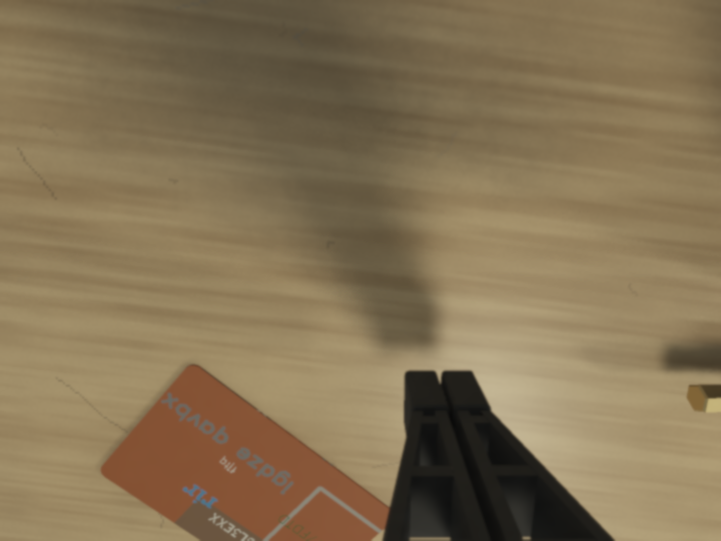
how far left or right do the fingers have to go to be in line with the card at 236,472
Should be 6.1 centimeters left.
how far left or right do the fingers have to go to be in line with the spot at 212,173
Should be 6.1 centimeters left.
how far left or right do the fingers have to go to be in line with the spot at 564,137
Should be 3.3 centimeters right.
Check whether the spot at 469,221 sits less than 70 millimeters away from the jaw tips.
Yes.
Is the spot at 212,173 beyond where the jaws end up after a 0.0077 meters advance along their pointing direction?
Yes.
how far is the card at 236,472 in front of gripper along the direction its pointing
I'd say 1.8 centimeters.
